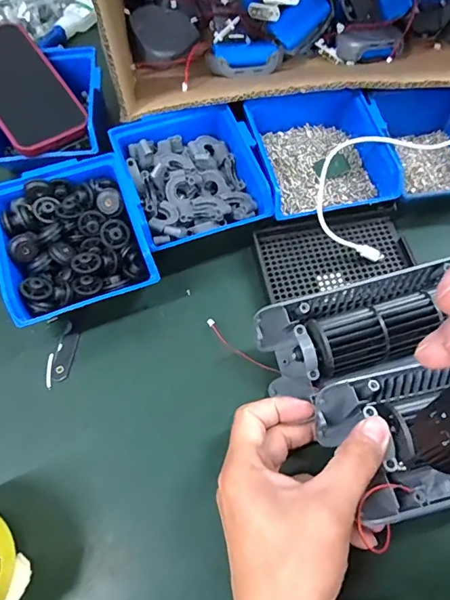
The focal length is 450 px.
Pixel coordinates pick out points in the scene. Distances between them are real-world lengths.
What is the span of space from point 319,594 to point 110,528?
16.4 centimetres

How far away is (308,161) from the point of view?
0.450 metres

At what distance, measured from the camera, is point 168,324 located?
39.6cm

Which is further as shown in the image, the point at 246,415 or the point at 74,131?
the point at 74,131

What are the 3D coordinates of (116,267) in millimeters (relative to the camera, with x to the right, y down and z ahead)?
(-93, -28, 385)

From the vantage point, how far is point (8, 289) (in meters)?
0.344

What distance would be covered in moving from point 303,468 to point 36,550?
0.645ft

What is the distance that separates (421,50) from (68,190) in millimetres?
432

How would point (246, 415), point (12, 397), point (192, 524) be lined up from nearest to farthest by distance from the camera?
point (246, 415)
point (192, 524)
point (12, 397)

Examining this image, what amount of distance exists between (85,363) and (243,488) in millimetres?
185

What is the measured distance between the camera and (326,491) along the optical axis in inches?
9.65

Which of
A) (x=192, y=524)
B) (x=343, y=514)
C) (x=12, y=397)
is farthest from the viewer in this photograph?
(x=12, y=397)

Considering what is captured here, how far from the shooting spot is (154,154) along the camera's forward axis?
426 millimetres

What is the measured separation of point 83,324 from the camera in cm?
39.4

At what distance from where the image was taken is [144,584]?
0.311 meters

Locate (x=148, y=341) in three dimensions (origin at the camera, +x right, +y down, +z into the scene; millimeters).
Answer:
(-66, 36, 390)

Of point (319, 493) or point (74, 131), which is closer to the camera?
point (319, 493)

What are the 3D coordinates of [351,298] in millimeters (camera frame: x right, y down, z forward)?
(101, -1, 357)

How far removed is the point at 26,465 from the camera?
1.101 ft

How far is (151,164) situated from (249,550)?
1.091 feet

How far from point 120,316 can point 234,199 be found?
153 millimetres

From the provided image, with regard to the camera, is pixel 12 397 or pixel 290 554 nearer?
pixel 290 554

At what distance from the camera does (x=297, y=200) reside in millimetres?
424
